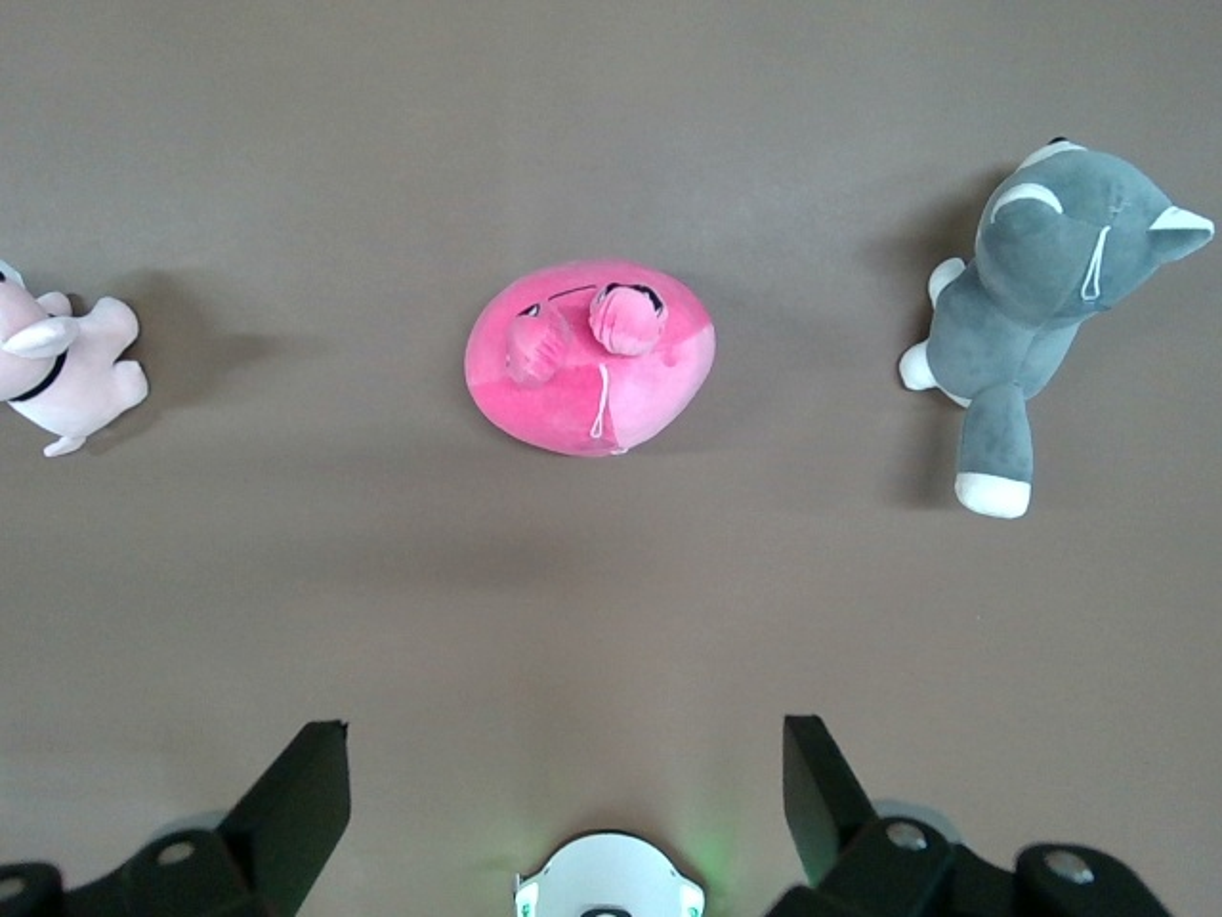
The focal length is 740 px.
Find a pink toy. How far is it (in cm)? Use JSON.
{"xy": [587, 354], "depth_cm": 49.1}
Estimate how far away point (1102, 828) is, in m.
0.726
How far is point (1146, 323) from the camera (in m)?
0.626
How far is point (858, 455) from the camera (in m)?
0.657
